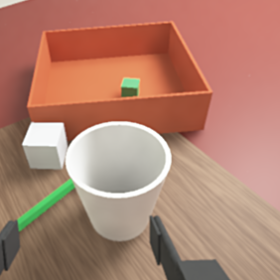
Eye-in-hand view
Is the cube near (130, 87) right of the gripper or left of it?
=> right
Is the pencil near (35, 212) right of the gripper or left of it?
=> left
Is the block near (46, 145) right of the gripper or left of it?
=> left
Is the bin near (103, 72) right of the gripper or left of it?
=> right
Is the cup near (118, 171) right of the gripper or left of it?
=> right
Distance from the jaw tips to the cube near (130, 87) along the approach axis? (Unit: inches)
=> 9.4
